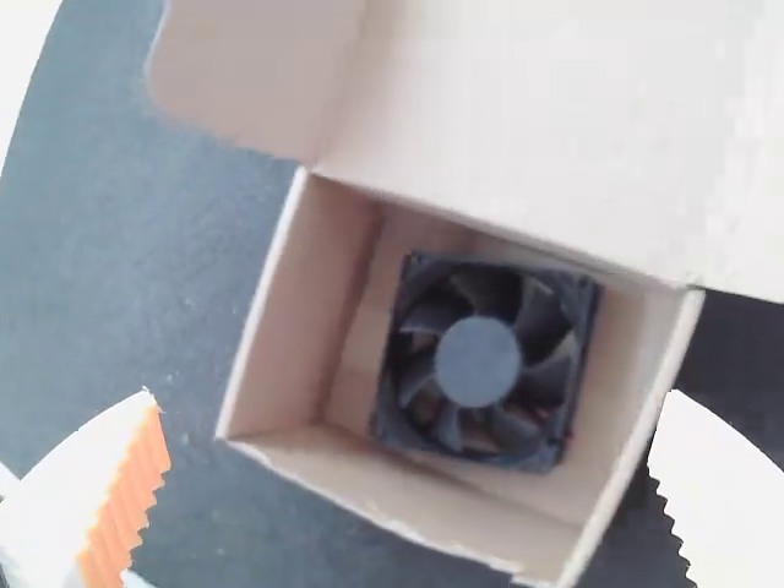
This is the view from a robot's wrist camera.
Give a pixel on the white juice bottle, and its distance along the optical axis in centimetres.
Not in view

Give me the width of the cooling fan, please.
Approx. 9.3 cm

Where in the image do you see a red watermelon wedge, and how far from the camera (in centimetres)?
Not in the image

